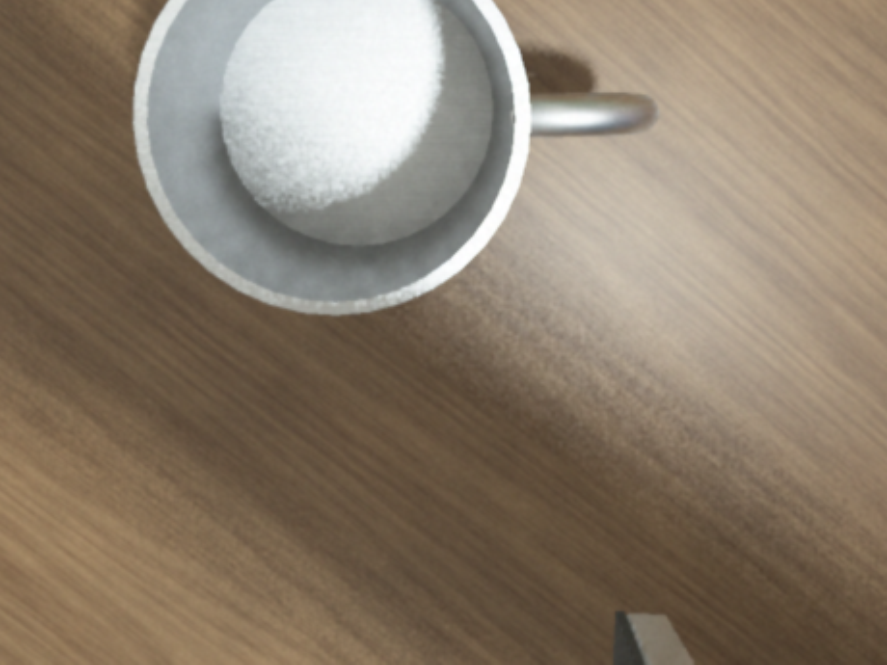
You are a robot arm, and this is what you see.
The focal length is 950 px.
> Distance between end-effector fingertips and the mug located at (342, 116)? Report lengths in cm. Digits only.
17.0
> Distance between end-effector fingertips and point (230, 6)? Report lengths in cm. Digits only.
15.8
